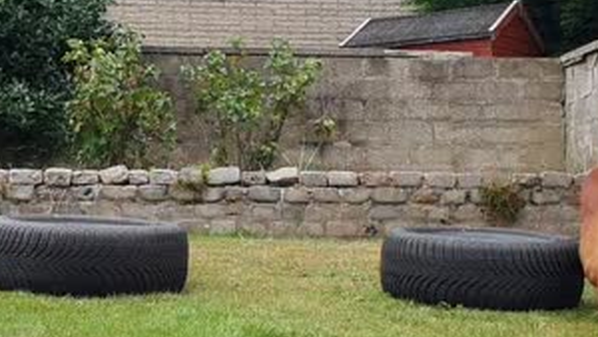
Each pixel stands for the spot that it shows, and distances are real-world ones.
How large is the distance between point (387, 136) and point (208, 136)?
81.3 inches

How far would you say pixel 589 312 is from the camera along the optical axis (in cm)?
543

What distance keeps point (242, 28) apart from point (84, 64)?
7.11m

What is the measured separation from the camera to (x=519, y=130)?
13.1m

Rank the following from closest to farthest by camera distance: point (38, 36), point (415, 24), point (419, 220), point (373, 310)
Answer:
point (373, 310) < point (419, 220) < point (38, 36) < point (415, 24)

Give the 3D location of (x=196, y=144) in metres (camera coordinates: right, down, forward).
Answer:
(-1.15, -0.27, 12.63)

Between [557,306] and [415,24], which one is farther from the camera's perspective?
[415,24]

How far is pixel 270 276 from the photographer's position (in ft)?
22.3

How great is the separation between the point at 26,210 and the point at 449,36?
6.55 metres

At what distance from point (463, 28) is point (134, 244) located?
9733 millimetres

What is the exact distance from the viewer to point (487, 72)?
12951 millimetres

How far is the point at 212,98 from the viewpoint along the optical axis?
12011 mm

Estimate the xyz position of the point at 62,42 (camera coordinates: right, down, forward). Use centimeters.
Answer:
(-257, -136, 1225)

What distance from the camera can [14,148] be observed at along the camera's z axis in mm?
12828

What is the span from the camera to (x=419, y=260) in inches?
220

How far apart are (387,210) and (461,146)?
3.00 meters

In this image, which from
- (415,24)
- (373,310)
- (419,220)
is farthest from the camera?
(415,24)

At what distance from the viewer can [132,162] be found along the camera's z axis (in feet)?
38.9

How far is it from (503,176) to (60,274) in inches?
220

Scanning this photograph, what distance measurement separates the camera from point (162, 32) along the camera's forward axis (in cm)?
1845

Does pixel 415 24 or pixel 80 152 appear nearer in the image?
pixel 80 152

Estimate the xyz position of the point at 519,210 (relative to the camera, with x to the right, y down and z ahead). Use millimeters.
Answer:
(1955, 372, 9936)

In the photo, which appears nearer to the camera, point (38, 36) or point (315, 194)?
point (315, 194)
